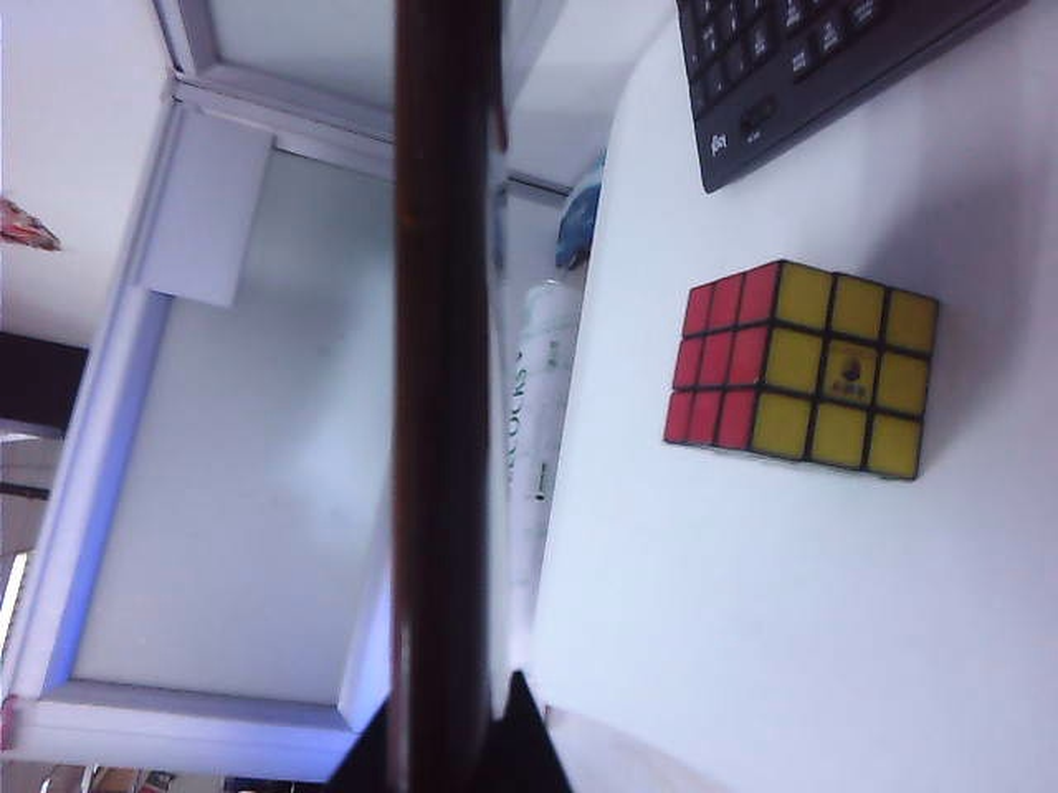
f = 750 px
I'm about to grab the cube near (802,362). How wide is it (millimeters)? Number only. Answer: 57
In the real world, how long is the cube near (802,362) (millimeters)? Number only. Answer: 81
What depth would a depth sensor at the camera report for the cube near (802,362) (millimeters)? Number only. Answer: 222
